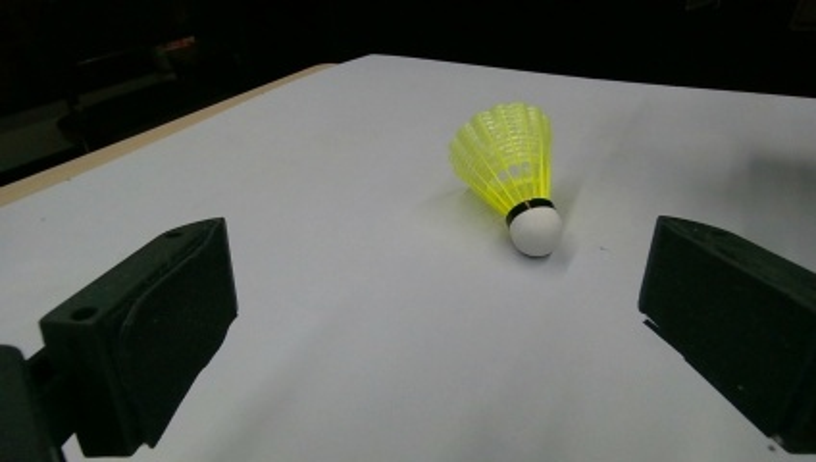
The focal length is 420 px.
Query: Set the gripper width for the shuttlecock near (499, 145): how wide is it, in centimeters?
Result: Close to 4.6 cm.
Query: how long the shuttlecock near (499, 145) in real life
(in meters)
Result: I make the shuttlecock near (499, 145) about 0.075 m.
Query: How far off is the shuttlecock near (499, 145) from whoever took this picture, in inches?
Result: About 9.1 in from the camera.
